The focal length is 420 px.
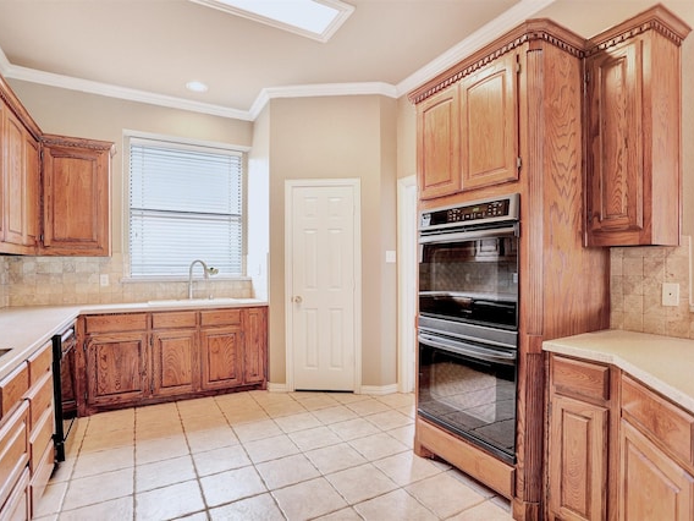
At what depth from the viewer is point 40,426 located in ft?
7.07

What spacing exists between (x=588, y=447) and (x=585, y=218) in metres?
1.08

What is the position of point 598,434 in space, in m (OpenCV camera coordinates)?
(1.03, 0.71, 1.69)

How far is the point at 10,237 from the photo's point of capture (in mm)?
2801

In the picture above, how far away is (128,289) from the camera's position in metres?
4.10

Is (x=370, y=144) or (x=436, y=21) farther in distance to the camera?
(x=370, y=144)

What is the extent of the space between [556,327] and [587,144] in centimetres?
94

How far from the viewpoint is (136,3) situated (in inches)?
107

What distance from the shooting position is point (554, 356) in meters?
1.89

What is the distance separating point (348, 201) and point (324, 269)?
685 millimetres

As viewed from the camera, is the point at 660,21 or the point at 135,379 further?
the point at 135,379

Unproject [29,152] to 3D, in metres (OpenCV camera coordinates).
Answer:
(-2.40, -0.82, 3.22)

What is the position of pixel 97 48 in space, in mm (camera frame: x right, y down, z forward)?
(-1937, -1647, 3286)

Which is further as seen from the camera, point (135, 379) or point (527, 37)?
point (135, 379)

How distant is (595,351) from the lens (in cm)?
170

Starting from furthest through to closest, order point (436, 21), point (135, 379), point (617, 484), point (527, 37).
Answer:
point (135, 379), point (436, 21), point (527, 37), point (617, 484)

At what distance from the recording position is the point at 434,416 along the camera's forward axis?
251cm

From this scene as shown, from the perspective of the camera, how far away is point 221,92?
13.4 feet

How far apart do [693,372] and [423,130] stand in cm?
189

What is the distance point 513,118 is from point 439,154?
558 millimetres

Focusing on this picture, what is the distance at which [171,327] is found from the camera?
146 inches

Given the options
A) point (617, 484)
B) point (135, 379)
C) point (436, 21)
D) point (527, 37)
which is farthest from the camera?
point (135, 379)

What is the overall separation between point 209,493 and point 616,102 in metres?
2.89
